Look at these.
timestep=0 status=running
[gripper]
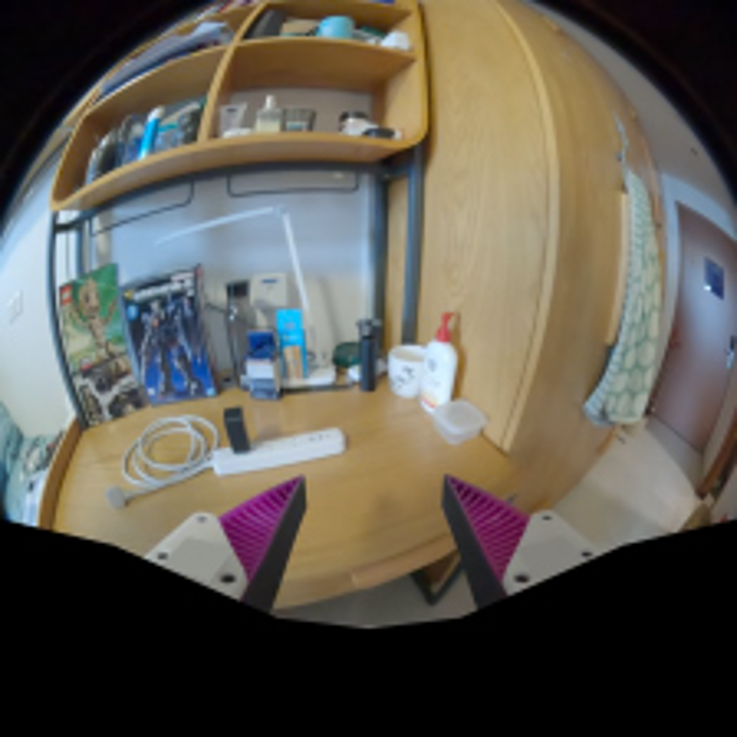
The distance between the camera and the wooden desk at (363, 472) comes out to 43.5 centimetres.
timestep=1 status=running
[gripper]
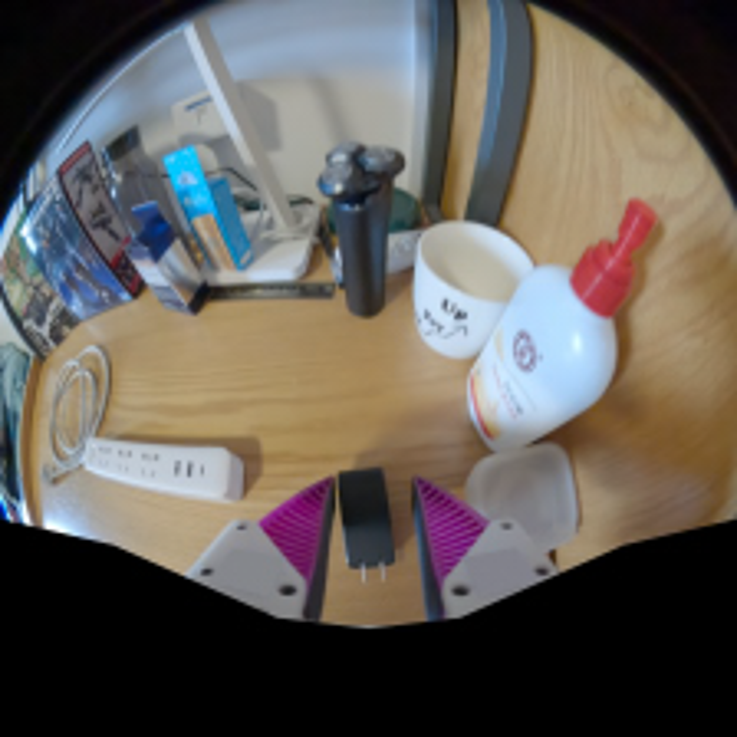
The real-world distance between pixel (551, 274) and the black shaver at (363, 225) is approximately 13.0 centimetres.
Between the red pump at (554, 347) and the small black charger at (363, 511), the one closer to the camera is the red pump.
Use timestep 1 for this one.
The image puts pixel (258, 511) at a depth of 19.7 centimetres.
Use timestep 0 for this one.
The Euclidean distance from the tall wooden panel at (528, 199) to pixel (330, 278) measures 57.5 centimetres.
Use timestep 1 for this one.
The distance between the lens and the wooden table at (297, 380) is 25.2 centimetres.
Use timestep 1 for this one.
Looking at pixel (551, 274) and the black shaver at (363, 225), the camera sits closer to pixel (551, 274).
